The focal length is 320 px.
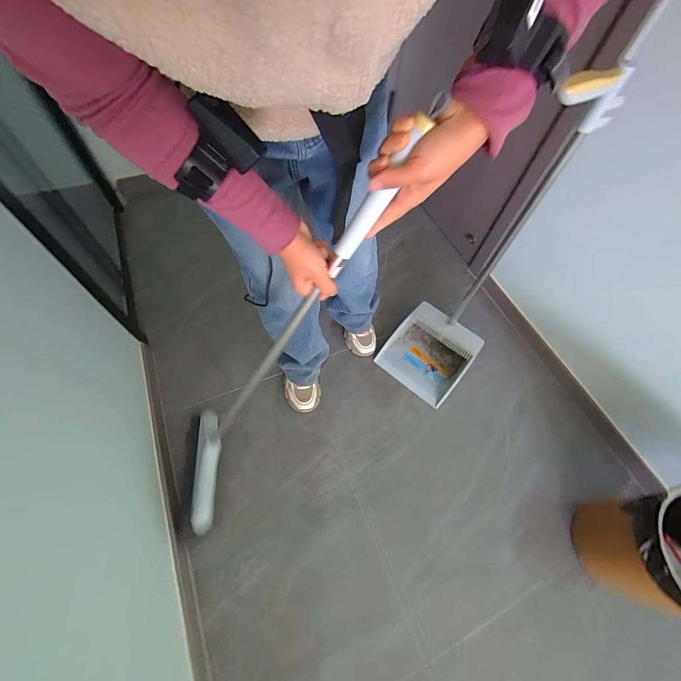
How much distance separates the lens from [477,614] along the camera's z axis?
0.763 meters

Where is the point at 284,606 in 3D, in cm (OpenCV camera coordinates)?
(-13.5, 63.4, 75.8)

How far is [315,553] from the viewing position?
81.5cm

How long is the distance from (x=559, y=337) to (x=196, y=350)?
3.989 ft

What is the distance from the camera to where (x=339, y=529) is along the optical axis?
84.0 centimetres

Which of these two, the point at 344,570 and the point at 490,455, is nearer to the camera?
the point at 344,570

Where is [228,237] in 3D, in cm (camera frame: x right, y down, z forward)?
(-19.6, -18.1, 55.6)

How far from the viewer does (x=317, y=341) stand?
0.840 m

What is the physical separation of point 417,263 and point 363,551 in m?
1.020

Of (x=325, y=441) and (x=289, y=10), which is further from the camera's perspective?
(x=325, y=441)

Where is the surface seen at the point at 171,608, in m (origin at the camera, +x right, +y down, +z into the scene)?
(-0.370, 0.586, 0.695)

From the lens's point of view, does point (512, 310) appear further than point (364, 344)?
Yes

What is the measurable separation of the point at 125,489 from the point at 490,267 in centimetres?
103.2

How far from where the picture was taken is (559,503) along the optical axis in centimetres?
91.7

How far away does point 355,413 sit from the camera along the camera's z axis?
100.1 cm

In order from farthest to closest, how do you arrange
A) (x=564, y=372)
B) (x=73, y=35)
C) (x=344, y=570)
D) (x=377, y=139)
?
(x=564, y=372) > (x=344, y=570) > (x=377, y=139) > (x=73, y=35)

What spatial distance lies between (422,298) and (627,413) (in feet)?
2.366

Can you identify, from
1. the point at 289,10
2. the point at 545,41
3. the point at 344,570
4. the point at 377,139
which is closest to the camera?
the point at 289,10

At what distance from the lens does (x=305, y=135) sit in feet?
1.351

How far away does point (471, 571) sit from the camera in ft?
2.656

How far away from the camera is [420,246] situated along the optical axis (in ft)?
4.301

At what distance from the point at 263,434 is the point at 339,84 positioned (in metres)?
0.861

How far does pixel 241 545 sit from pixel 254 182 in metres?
0.849
